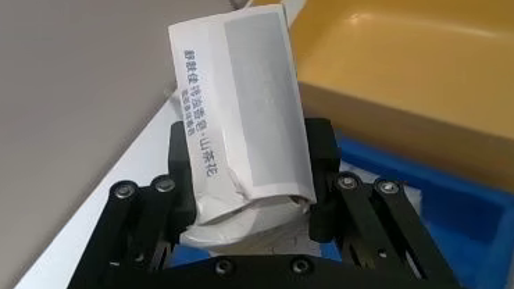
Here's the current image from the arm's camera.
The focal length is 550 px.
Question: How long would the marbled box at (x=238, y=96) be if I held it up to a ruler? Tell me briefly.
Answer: Maybe 6.4 centimeters.

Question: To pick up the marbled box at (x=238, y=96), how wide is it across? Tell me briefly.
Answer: 3.3 centimeters

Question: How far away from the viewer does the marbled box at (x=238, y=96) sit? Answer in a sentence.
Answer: Its depth is about 15.5 centimeters.

